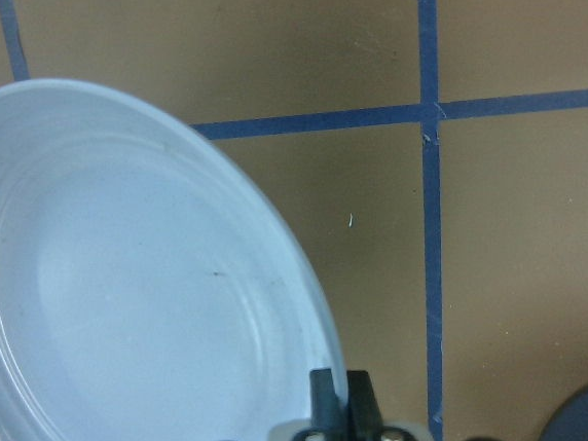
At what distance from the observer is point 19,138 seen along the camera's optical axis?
0.164 metres

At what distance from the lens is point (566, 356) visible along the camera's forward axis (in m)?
0.300

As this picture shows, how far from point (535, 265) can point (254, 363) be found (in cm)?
19.9

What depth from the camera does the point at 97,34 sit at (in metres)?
0.280

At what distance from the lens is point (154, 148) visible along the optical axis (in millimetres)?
159

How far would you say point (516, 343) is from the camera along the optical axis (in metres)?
0.301

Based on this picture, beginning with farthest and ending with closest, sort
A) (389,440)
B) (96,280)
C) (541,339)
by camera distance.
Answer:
(541,339)
(96,280)
(389,440)

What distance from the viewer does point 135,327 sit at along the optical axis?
18.6 centimetres

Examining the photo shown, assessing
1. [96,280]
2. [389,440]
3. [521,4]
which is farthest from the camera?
[521,4]

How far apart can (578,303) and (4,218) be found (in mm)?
310

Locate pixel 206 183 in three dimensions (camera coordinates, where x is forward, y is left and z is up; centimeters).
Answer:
(15.8, 2.9, 1.2)

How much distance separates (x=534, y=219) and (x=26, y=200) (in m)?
0.263

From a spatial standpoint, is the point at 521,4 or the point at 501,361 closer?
the point at 521,4

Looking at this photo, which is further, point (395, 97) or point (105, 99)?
point (395, 97)

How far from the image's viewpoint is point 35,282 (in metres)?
0.193

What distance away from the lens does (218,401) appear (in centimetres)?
18.2

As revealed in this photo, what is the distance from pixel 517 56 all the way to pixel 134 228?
221 mm

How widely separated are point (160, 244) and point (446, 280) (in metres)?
0.190

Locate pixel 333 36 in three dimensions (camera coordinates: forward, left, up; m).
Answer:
(0.268, -0.022, 0.103)

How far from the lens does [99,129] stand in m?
0.160

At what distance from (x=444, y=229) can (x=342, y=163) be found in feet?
0.242

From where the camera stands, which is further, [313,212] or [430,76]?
[313,212]

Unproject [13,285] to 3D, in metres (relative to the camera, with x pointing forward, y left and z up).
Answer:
(0.195, 0.113, -0.026)
